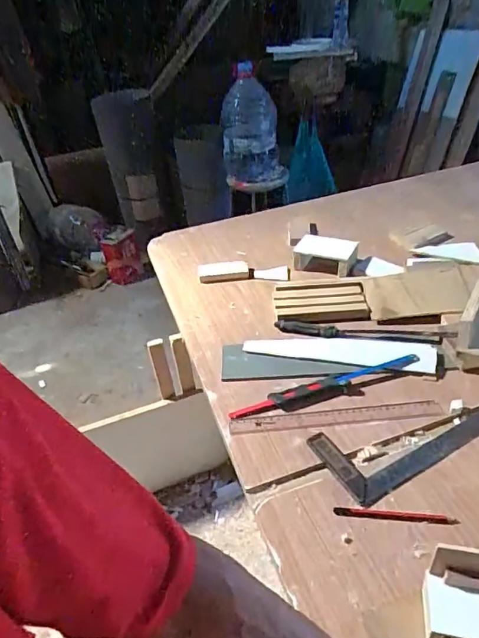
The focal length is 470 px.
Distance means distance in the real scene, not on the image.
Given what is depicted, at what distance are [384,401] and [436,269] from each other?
34.2cm

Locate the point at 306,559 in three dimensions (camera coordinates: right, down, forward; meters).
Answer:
(0.075, 0.269, 0.526)

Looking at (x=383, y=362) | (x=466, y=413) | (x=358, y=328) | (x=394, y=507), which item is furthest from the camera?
(x=358, y=328)

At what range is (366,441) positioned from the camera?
64.9 cm

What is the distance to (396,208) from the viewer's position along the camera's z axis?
1312 mm

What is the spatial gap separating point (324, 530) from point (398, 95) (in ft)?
7.792

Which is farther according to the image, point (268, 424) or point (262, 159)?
point (262, 159)

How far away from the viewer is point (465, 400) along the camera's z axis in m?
0.685

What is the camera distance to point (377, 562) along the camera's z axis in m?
0.518

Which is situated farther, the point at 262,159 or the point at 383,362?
the point at 262,159

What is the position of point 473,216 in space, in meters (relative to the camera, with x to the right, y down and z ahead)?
(0.633, -0.279, 1.271)

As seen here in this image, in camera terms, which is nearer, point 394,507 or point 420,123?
point 394,507

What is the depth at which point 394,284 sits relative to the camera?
0.906m

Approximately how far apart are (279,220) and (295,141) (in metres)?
1.075

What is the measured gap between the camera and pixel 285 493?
0.597 meters

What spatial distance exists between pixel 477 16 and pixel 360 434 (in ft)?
7.922

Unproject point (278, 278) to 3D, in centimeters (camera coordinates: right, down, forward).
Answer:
(8.4, -8.7, 101.6)

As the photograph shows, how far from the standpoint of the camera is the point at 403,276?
905 millimetres

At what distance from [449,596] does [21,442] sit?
0.411m

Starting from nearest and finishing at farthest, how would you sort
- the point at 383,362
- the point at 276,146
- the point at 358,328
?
the point at 383,362 → the point at 358,328 → the point at 276,146

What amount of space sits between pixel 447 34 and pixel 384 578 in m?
2.464

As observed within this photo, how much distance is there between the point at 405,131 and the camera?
101.30 inches

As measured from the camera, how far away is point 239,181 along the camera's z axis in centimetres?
240.3
